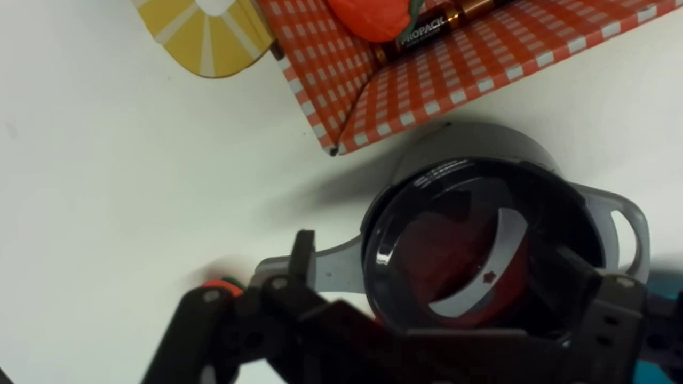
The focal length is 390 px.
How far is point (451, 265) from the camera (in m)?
0.20
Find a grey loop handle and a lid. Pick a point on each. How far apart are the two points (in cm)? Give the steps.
Grey loop handle: at (605, 201), depth ≈ 16.6 cm
Lid: at (446, 251), depth ≈ 19.6 cm
Gap across the image ≈ 6.4 cm
Depth gap = 19.6 − 16.6 = 3.0 cm
Distance = √(gap across the image² + depth gap²) = √(6.4² + 3.0²) = 7.1 cm
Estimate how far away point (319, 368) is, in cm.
9.8
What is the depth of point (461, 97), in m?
0.15
